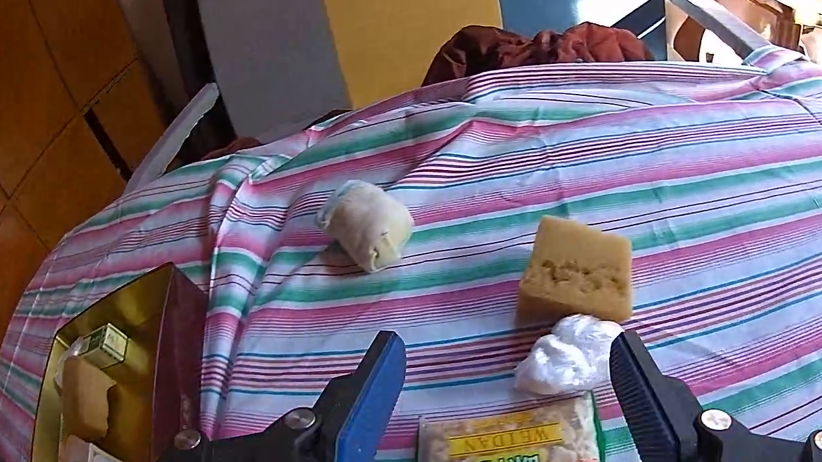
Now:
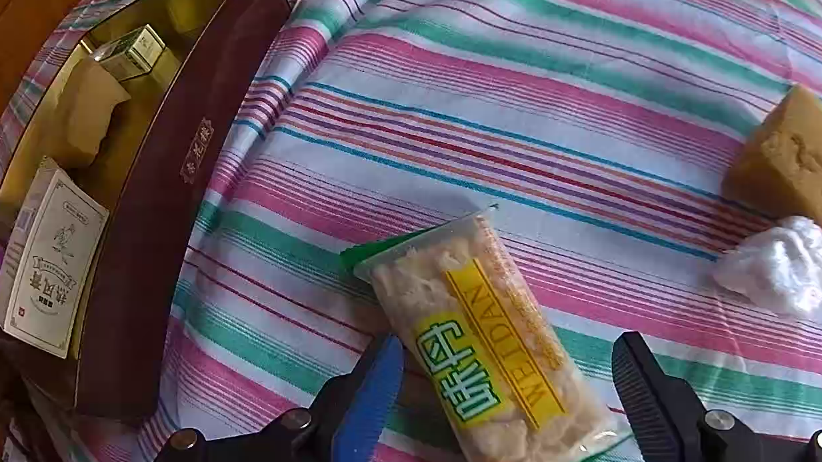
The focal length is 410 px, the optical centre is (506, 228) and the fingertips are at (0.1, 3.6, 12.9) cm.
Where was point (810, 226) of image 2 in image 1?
[576, 319]
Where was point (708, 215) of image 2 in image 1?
[507, 346]
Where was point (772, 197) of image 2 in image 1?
[547, 311]
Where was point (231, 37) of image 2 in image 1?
[175, 329]
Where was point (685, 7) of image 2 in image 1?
[465, 188]
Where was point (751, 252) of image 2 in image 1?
[524, 363]
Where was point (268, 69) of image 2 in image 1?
[210, 349]
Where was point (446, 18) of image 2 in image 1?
[305, 282]
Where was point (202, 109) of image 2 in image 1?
[176, 384]
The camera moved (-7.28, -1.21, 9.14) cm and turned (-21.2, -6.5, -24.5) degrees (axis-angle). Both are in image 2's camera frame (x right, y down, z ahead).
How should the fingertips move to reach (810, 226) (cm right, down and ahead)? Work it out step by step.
Same point in image 1: (576, 319)
Lens distortion: too large to triangulate
Depth by eye ~ 13.8 cm
Right of the camera ~ 12.8 cm
Down from the camera ~ -0.1 cm
Offset = (right, down, depth) - fingertips = (12.8, -0.1, 13.8) - (0.1, 3.6, 12.9) = (12.7, -3.7, 0.9) cm
Is that point where the fingertips would close? no
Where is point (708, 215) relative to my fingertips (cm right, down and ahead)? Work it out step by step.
Same point in image 1: (507, 346)
Lens distortion: too large to triangulate
Depth by eye ~ 17.1 cm
Right of the camera ~ 9.2 cm
Down from the camera ~ -0.6 cm
Offset = (right, down, depth) - fingertips = (9.2, -0.6, 17.1) - (0.1, 3.6, 12.9) = (9.1, -4.2, 4.2) cm
Is that point where the fingertips would close? no
